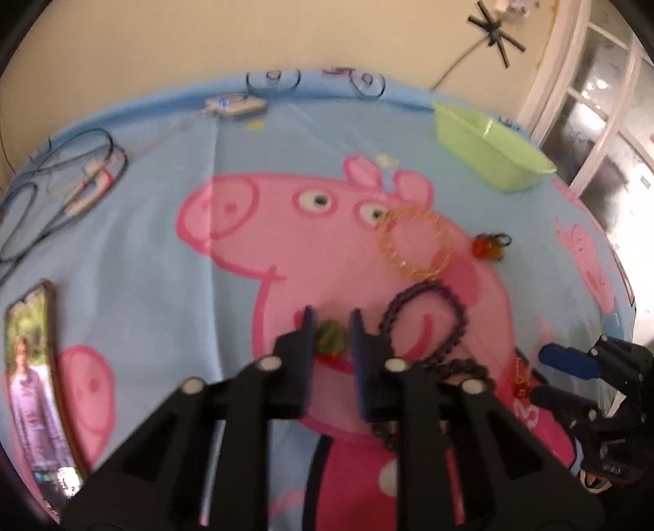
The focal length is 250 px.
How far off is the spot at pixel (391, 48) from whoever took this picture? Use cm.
Around 31.9 cm
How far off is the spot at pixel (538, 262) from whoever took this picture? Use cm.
Around 18.7 cm
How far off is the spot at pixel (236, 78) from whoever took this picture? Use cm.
Around 27.6 cm
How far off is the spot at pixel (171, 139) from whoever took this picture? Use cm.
Around 21.9 cm
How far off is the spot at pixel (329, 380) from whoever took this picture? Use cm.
Around 10.9 cm
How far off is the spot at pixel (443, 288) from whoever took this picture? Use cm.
Around 14.7 cm
